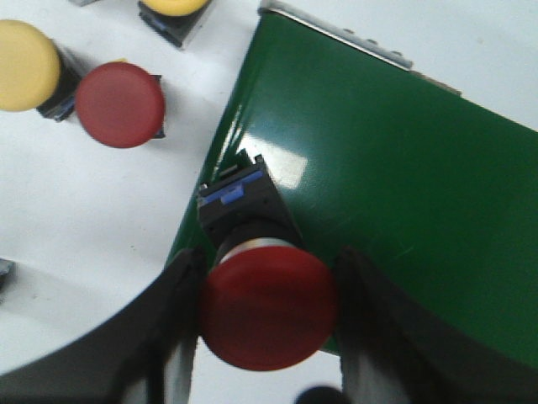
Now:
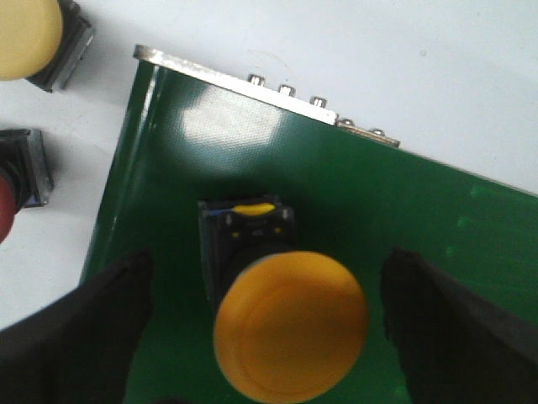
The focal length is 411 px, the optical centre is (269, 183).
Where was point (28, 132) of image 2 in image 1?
[160, 76]
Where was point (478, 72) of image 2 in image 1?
[529, 62]
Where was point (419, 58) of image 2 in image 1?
[477, 45]
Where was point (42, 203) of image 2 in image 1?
[164, 134]
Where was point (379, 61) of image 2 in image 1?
[442, 46]
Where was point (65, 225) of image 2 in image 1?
[172, 162]
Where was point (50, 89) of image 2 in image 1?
[181, 43]
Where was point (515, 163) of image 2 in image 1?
out of view
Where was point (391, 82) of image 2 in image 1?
[451, 64]
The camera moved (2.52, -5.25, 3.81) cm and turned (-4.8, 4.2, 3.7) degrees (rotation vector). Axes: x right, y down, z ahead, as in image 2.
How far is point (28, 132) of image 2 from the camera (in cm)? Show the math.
Same point in image 1: (160, 76)
Lens distortion: small
Corrected for the turn = (160, 76) rotated by (4.8, -4.2, -3.7) degrees = (116, 44)
Parallax in x = 116 − 28 = 88 px
Pixels from centre = 116 − 269 = -153 px
Depth = (focal length × move right − pixels from centre × move ahead) / parallax = (411 × 2.52 − (-153) × 3.81) / 88 = (1035.72 − (-582.93)) / 88 = 1618.65 / 88 = 18.4 cm
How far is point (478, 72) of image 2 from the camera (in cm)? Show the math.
Same point in image 1: (529, 62)
Lens distortion: small
Corrected for the turn = (529, 62) rotated by (4.8, -4.2, -3.7) degrees = (486, 14)
Parallax in y = 14 − 72 = -58 px
Pixels from centre = 14 − 183 = -169 px
Depth = (focal length × move down − pixels from centre × move ahead) / parallax = (411 × (-5.25) − (-169) × 3.81) / (-58) = (-2157.75 − (-643.89)) / (-58) = -1513.86 / (-58) = 26.1 cm
